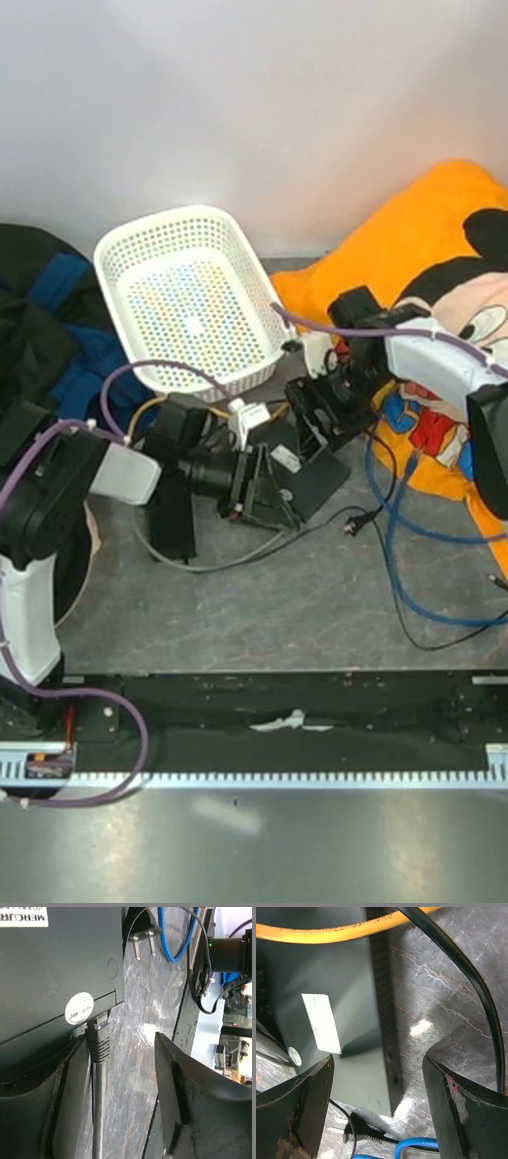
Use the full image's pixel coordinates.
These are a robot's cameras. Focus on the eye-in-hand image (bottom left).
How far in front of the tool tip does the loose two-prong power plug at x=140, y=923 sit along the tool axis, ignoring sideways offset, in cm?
About 7.9 cm.

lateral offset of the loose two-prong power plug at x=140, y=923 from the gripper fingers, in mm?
Something like 14 mm right.

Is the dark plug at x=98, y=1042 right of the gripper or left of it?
I'm going with left.

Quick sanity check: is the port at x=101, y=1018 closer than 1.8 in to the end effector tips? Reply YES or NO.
YES

